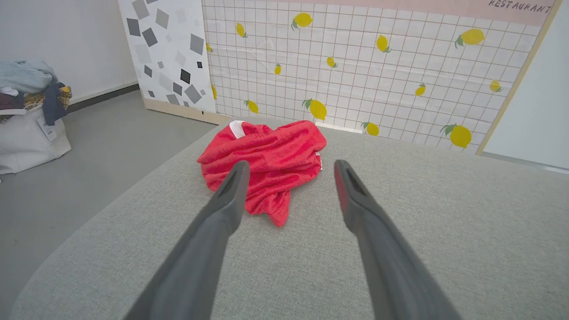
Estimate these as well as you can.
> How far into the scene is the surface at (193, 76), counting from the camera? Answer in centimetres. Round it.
The depth is 114 centimetres.
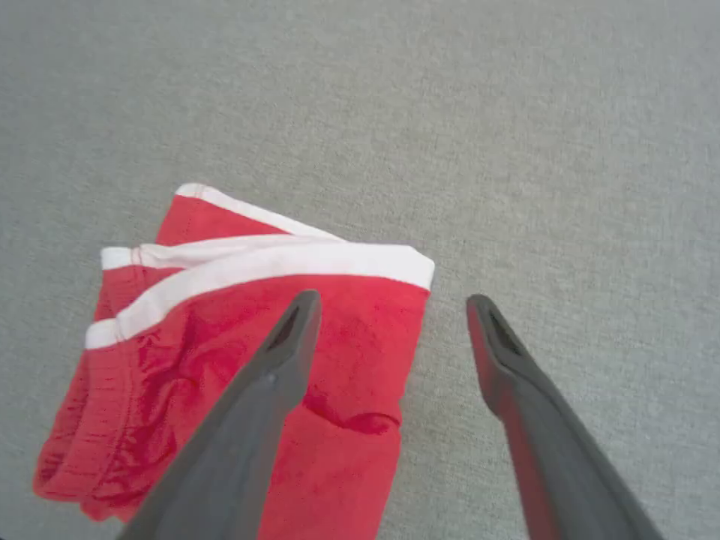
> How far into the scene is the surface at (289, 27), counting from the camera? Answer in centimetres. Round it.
The depth is 26 centimetres.
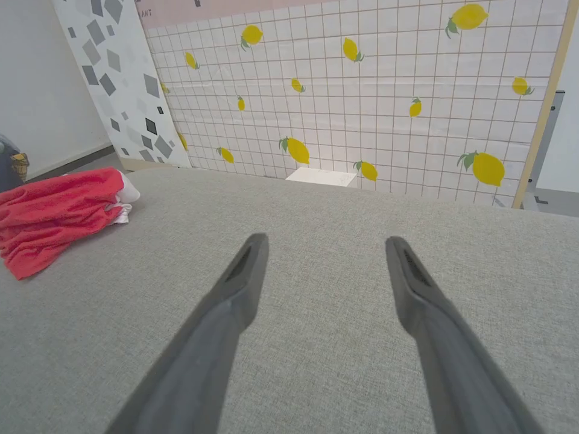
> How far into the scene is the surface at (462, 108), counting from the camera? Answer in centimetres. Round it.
The depth is 70 centimetres.
